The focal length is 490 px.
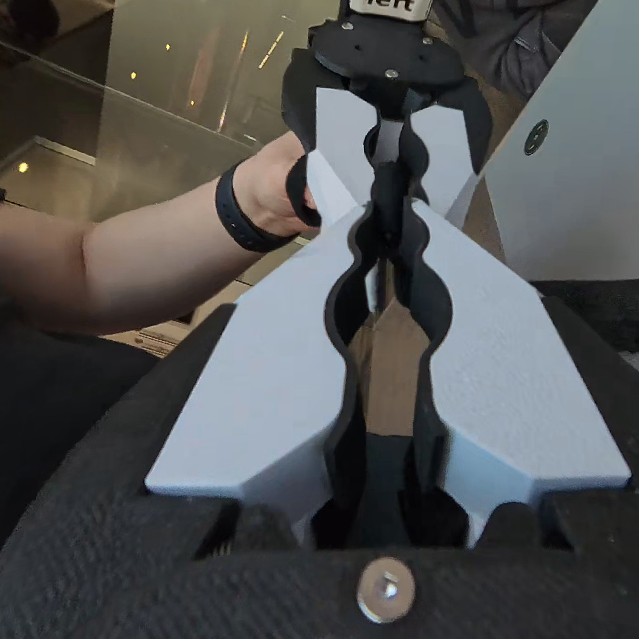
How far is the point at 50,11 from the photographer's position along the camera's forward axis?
87.88 inches

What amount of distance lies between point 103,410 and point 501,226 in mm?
336

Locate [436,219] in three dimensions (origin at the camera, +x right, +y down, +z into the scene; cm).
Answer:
(3.0, -2.6, 11.5)

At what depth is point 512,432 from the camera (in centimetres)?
7.0

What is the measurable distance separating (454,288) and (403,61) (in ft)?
0.523

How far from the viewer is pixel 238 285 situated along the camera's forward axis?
128.98 inches

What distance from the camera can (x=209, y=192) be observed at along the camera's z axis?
0.348 meters

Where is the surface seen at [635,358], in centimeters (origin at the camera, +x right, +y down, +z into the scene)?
(16.8, 1.9, 23.9)

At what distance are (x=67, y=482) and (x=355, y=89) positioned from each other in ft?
0.598

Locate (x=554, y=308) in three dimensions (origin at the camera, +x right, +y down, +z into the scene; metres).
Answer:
(0.045, -0.003, 0.088)

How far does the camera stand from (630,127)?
11.21 inches

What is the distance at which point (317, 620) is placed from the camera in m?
0.053

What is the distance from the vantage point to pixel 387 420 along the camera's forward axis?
2.562 meters

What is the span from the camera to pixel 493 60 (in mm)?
1359

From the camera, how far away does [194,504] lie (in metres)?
0.070
